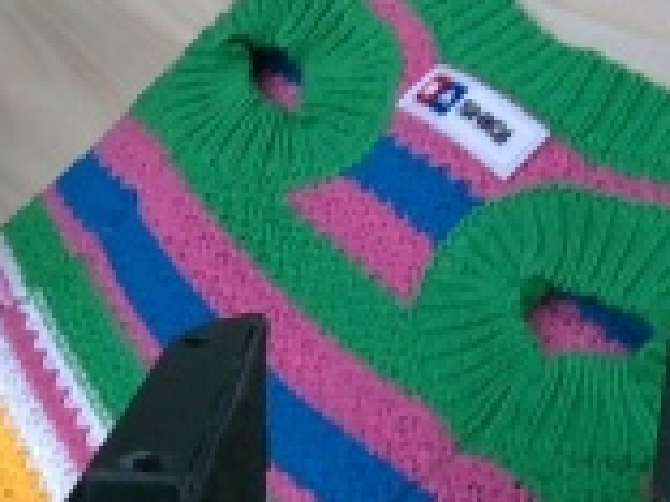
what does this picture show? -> a striped knit garment laid out on a pale wood-look surface, with a black gripper finger in front of it.
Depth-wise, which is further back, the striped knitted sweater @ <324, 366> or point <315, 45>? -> point <315, 45>
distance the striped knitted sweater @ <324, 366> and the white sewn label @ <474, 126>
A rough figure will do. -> 6 cm
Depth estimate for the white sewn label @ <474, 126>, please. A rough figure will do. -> 20 cm
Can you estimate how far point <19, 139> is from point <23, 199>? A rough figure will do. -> 2 cm
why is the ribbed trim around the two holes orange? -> it's not orange, it's green.
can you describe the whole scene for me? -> a colorful striped knit garment is lying on a light wood-look surface, with green ribbed trim around two openings and a white label near the top. the stripes are mostly pink, blue and green, with some white and yellow at the lower left. a black gripper finger pokes in from the bottom of the view.
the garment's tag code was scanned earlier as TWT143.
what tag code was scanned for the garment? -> the scanned tag code was TWT143.
